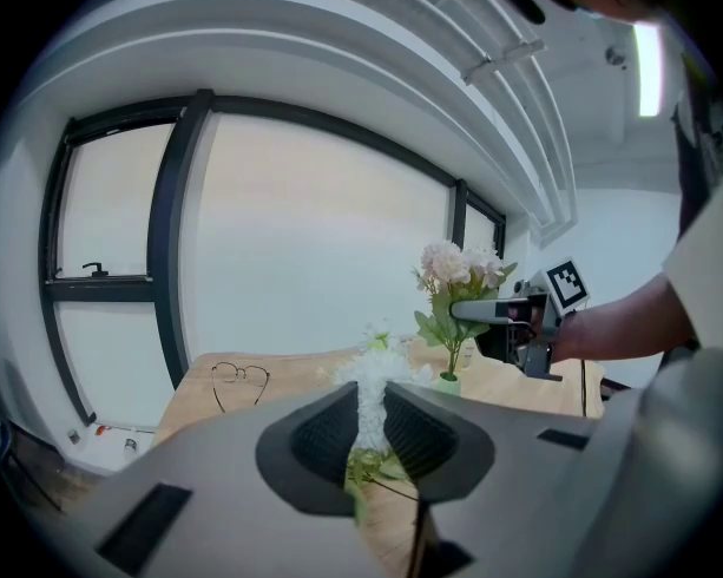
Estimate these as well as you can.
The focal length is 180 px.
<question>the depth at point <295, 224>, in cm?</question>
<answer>The camera is 79.1 centimetres from point <295, 224>.</answer>
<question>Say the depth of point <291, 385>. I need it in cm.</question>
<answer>Close to 37.3 centimetres.</answer>
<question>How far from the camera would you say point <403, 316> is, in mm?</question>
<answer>Close to 1185 millimetres.</answer>
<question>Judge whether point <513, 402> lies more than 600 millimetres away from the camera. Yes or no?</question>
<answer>no</answer>
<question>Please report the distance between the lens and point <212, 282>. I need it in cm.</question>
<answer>I'd estimate 66.1 centimetres.</answer>
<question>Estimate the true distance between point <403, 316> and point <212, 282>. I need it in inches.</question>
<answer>Approximately 43.4 inches.</answer>
